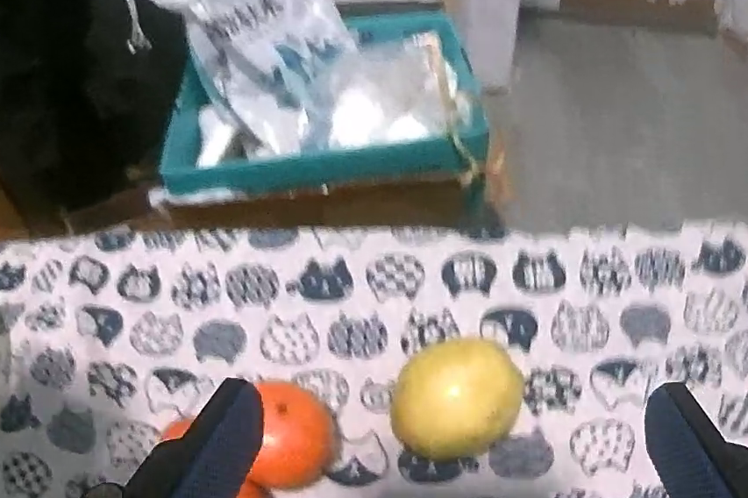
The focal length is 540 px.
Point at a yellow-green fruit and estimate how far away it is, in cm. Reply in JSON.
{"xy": [456, 404], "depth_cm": 28.4}
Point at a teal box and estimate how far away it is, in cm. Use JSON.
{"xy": [431, 154], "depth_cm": 54.3}
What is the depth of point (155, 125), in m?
0.665
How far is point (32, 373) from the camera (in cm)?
30.0
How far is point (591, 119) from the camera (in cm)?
120.7
